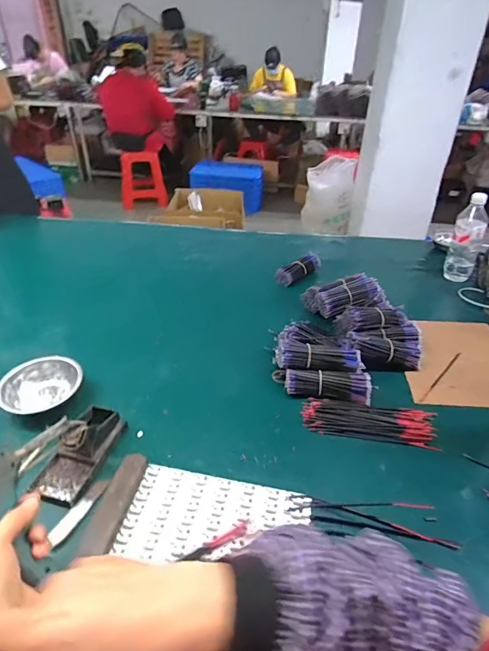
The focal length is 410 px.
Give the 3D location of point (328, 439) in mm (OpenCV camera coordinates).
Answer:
(134, 182, 656)

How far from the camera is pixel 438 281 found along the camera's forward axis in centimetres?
110.8

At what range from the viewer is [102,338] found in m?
1.380

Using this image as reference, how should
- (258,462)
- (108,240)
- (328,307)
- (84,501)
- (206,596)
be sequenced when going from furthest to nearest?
1. (108,240)
2. (328,307)
3. (258,462)
4. (84,501)
5. (206,596)

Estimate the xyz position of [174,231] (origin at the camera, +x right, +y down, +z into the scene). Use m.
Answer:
(-0.208, -0.281, 1.235)

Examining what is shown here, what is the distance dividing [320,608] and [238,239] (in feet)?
3.469

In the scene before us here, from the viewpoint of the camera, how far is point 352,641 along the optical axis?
25.8 centimetres

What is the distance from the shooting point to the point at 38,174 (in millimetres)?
2468

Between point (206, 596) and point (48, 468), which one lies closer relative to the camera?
point (206, 596)

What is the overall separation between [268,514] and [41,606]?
1.146 feet

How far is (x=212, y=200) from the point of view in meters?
2.179

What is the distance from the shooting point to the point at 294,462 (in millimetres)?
622

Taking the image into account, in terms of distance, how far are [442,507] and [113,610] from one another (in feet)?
1.578

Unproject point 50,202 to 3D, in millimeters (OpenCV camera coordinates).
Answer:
(-909, -576, 1943)

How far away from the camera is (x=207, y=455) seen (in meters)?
0.640

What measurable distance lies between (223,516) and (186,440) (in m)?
0.151

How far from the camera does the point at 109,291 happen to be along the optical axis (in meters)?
1.349

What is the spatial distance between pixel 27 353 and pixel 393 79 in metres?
1.793

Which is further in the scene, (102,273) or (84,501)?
(102,273)

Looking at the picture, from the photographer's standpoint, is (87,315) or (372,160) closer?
(87,315)

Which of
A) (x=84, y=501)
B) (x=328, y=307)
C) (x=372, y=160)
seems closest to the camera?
(x=84, y=501)

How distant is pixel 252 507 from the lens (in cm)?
55.9

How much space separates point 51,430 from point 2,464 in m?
0.079
